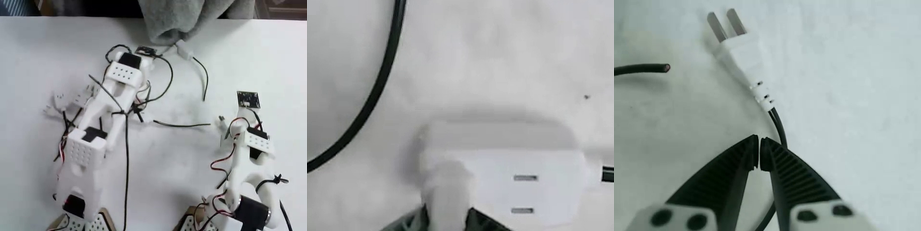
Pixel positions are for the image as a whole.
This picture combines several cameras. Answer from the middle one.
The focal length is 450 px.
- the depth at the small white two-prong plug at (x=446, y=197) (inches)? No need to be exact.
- Close to 5 in.
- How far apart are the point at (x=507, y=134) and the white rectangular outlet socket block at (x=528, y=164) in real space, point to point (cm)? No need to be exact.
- 1 cm
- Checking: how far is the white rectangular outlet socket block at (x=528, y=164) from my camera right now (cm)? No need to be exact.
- The camera is 14 cm from the white rectangular outlet socket block at (x=528, y=164).
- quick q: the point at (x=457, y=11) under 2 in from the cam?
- no
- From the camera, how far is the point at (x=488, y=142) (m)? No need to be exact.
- The camera is 0.14 m from the point at (x=488, y=142).
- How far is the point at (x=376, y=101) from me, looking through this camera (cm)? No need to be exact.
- 13 cm from the camera.
